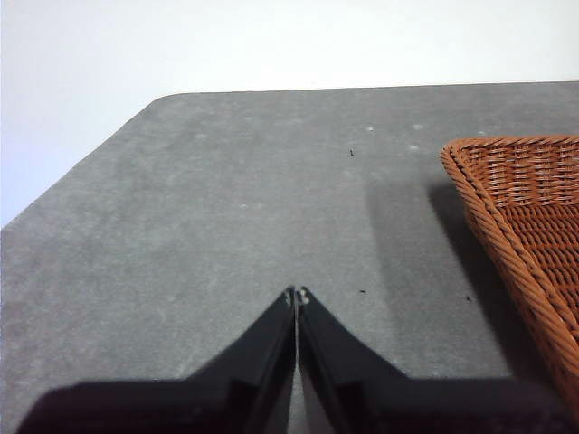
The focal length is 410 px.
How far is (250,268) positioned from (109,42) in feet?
1.929

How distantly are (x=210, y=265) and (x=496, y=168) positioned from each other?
0.262 m

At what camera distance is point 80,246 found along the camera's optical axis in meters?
0.365

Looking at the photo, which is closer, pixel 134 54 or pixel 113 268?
pixel 113 268

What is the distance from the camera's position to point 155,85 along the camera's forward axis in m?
0.745

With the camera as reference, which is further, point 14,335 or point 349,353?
point 14,335

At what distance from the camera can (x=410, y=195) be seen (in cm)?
41.1

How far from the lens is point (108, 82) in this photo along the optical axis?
2.449 ft

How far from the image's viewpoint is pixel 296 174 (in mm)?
461

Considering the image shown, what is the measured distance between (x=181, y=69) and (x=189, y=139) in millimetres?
229

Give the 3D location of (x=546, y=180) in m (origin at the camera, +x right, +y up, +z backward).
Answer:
(0.222, 0.033, -0.366)

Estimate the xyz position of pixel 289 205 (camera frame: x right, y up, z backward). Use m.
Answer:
(-0.006, 0.012, -0.407)

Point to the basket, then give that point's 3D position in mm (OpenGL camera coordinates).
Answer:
[525,208], at (202, 8, -365)

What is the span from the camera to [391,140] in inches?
20.86

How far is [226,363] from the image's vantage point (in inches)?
3.34

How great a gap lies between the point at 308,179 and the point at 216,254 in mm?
152

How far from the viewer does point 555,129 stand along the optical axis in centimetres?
53.3

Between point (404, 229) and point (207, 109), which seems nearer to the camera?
point (404, 229)
